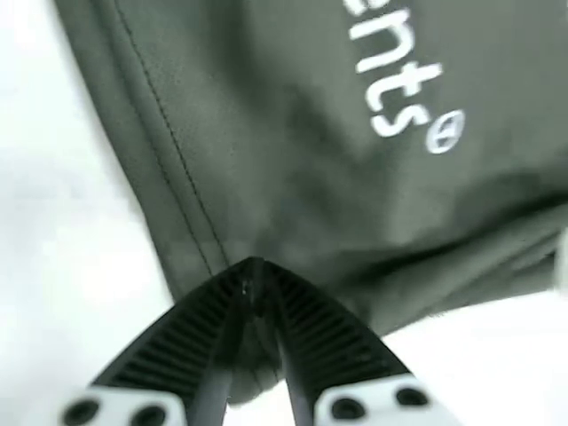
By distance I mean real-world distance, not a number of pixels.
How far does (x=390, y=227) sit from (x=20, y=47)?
0.123 m

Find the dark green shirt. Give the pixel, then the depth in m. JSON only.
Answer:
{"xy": [294, 178], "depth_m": 0.125}

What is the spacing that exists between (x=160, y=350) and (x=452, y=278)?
0.093 meters

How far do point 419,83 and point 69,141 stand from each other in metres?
0.108

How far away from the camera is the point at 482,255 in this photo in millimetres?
129

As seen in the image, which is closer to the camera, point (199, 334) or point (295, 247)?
point (199, 334)

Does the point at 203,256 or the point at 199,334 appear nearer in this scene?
the point at 199,334

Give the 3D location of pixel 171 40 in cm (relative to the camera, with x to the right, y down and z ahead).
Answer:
(-3.0, -4.6, 10.7)

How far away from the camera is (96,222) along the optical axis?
0.140 metres

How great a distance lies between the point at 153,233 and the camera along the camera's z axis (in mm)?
137

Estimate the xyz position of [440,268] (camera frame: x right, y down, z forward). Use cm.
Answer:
(5.1, 1.8, 13.1)

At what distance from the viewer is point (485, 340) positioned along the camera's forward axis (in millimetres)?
160

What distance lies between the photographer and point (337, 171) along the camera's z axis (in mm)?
121

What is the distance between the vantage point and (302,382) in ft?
0.269

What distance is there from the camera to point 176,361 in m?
0.087

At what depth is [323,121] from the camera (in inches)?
4.45

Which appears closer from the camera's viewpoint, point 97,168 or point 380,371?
point 380,371
